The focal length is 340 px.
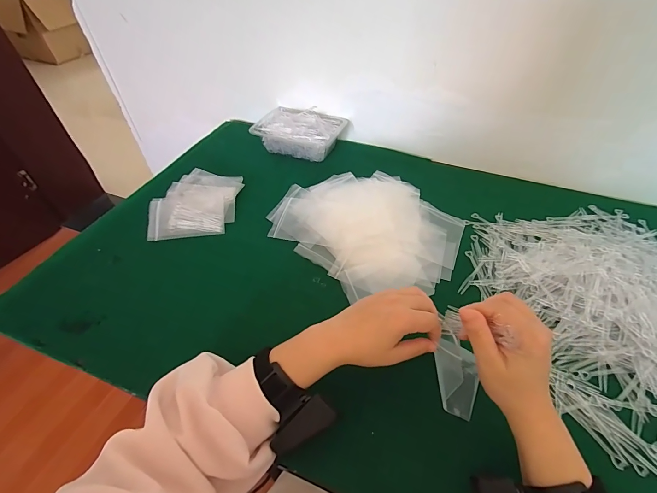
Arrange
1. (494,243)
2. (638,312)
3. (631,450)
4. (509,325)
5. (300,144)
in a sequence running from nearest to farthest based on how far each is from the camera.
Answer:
(509,325) < (631,450) < (638,312) < (494,243) < (300,144)

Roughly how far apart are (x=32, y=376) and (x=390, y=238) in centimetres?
132.5

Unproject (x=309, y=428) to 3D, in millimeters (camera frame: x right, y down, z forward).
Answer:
(-18, 176, 320)

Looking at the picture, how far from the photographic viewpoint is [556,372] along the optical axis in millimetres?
386

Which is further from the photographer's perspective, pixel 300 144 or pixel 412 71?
pixel 300 144

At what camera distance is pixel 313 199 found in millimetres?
584

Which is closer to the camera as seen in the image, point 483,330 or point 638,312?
point 483,330

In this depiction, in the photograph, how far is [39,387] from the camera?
114.5cm

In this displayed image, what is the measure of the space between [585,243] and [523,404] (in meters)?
0.342

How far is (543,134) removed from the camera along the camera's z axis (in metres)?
0.586

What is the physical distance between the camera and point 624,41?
1.623 ft

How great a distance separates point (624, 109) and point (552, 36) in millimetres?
161

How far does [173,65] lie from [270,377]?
0.829 meters

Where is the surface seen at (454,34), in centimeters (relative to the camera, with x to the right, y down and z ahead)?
(20.4, -34.2, 55.4)

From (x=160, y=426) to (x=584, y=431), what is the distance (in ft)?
1.408

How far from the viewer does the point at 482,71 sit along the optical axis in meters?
0.574

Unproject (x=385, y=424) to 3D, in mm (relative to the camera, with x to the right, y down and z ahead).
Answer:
(81, 251, 465)

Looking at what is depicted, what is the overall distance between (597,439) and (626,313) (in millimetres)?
169

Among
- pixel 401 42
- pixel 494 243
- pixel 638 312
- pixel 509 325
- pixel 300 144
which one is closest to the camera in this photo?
pixel 509 325

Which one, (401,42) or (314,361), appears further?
(401,42)

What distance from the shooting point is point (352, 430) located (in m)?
0.467

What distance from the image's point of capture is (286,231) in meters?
0.555

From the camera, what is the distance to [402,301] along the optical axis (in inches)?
13.96
